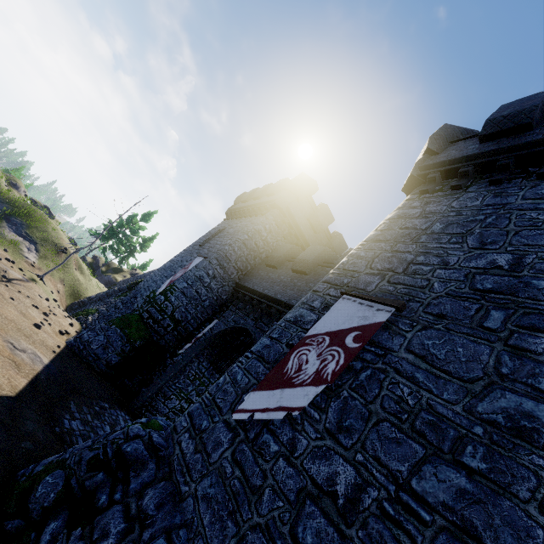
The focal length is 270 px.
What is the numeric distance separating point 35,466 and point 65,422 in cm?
288

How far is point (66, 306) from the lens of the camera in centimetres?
2164

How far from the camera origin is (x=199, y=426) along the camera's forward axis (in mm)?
6016

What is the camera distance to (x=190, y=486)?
491cm

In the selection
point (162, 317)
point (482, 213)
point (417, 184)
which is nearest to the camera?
point (482, 213)

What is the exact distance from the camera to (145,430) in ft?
20.6

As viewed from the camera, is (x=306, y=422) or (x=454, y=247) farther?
(x=454, y=247)

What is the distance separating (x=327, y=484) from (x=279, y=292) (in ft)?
33.4

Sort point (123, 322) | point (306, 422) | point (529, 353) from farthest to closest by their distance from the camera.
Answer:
point (123, 322) > point (306, 422) > point (529, 353)

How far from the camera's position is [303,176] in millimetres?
19109

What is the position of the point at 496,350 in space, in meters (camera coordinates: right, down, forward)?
(3.35, 1.17, 4.06)

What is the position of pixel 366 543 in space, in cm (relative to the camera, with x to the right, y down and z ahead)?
(109, 312, 313)

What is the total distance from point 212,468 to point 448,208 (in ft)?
28.3

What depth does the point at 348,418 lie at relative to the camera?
14.4ft

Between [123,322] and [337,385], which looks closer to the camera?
[337,385]

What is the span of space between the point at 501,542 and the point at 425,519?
661 millimetres

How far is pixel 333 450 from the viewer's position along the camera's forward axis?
4.12 m

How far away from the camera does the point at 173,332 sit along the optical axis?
1634 centimetres

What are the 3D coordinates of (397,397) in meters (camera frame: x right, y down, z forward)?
(1.97, 1.97, 4.27)

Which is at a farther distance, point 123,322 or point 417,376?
point 123,322

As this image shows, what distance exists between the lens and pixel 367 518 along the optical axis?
329 centimetres

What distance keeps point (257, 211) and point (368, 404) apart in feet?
60.3

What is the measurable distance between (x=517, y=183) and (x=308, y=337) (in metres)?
6.75
